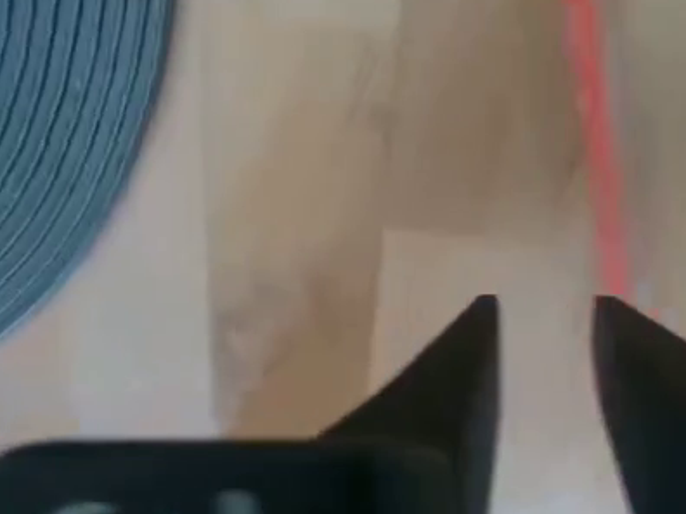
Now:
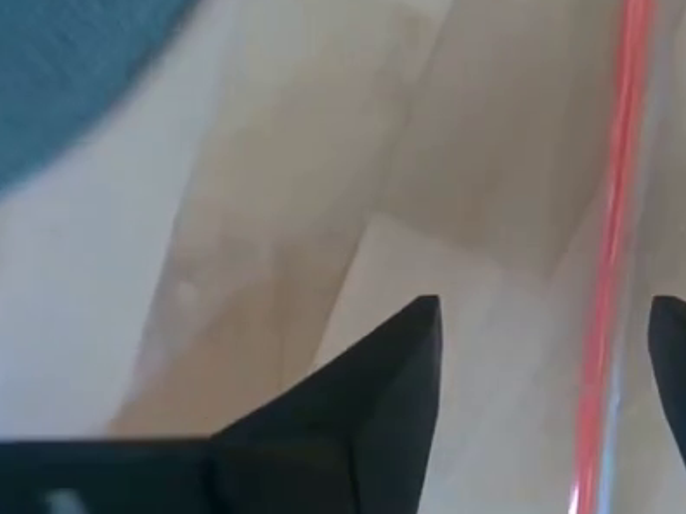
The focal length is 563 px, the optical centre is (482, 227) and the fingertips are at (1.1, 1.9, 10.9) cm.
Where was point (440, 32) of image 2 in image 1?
[397, 48]
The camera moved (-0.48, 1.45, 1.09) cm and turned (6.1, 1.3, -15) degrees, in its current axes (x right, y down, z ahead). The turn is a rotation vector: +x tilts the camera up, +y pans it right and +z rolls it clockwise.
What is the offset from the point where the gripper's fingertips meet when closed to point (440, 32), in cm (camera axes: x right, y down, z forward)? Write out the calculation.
In image 1: (397, 48)
Lens distortion: small
With the camera's turn undone = (397, 48) rotated by (-6.1, -1.3, 15) degrees = (427, 94)
Disparity in y = 94 − 32 = 62 px
Pixels from centre = 94 − 227 = -133 px
Depth = (focal length × move down − pixels from centre × move ahead) ÷ disparity = (563 × 1.45 − (-133) × 1.09) ÷ 62 = (816.35 − (-144.97)) ÷ 62 = 961.32 ÷ 62 = 15.5 cm
Right of the camera = (x − centre x) × depth ÷ focal length = (440 − 482) × 15.5 ÷ 563 = -1.2 cm
Down from the camera = (y − centre y) × depth ÷ focal length = (32 − 227) × 15.5 ÷ 563 = -5.4 cm
Offset = (right, down, depth) − fingertips = (-1.2, -5.4, 15.5) − (1.1, 1.9, 10.9) = (-2.3, -7.3, 4.6) cm
Between the fingers? no
